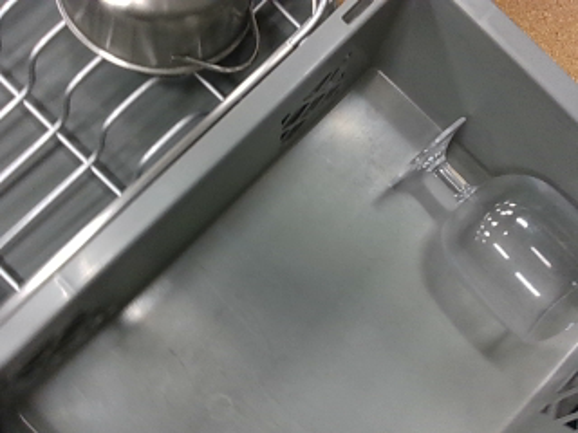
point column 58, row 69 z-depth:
37.4 cm.
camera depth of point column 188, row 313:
38.6 cm.
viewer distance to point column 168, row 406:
37.9 cm.
